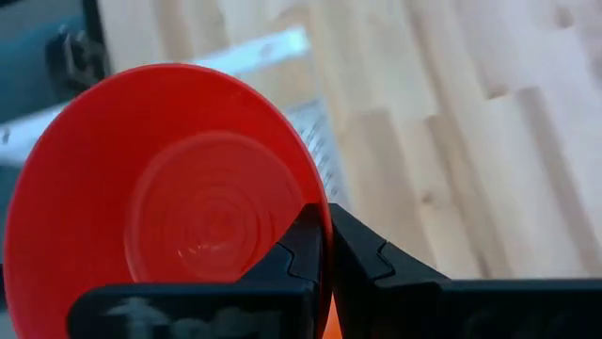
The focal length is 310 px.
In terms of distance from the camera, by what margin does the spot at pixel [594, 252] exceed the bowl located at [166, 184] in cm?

11.3

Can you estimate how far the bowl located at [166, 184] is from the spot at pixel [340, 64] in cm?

21.8

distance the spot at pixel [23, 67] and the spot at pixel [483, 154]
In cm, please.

50.1

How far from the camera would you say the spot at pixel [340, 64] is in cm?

29.9

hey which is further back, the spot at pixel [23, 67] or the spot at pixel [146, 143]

spot at pixel [23, 67]

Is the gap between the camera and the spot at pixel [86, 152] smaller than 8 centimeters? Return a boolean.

false

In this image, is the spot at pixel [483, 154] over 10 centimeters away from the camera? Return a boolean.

true

